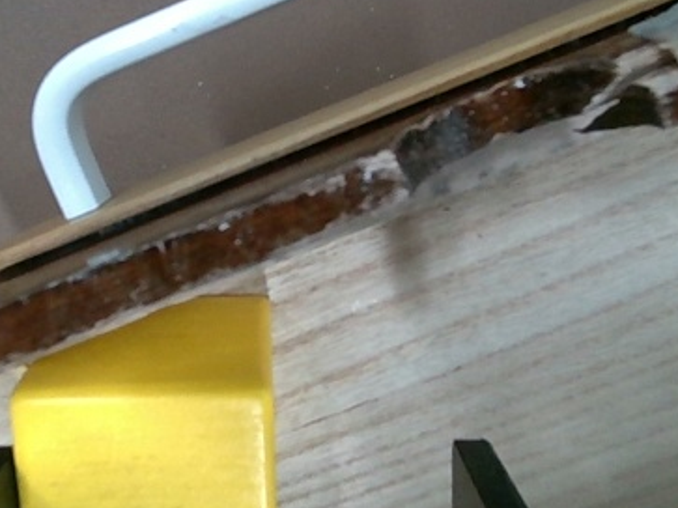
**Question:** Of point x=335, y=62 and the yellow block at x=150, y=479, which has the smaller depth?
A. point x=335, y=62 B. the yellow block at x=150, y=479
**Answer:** B

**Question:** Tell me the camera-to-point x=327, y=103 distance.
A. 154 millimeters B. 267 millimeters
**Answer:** B

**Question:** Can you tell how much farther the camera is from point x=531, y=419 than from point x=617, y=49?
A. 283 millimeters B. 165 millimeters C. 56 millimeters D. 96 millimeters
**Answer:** D

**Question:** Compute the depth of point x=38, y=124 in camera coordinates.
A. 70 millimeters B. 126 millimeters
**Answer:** B

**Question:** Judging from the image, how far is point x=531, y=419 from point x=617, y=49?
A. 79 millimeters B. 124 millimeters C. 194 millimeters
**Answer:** B

